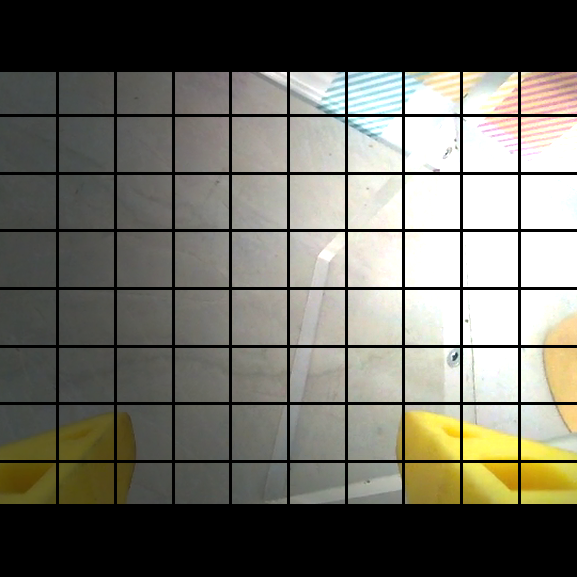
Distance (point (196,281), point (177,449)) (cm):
11.7
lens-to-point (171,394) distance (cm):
25.9
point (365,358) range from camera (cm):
34.3
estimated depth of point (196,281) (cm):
30.6
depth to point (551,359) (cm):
16.5
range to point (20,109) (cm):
30.7
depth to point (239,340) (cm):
29.9
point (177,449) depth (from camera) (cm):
24.5
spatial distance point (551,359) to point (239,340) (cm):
19.0
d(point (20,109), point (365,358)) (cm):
33.4
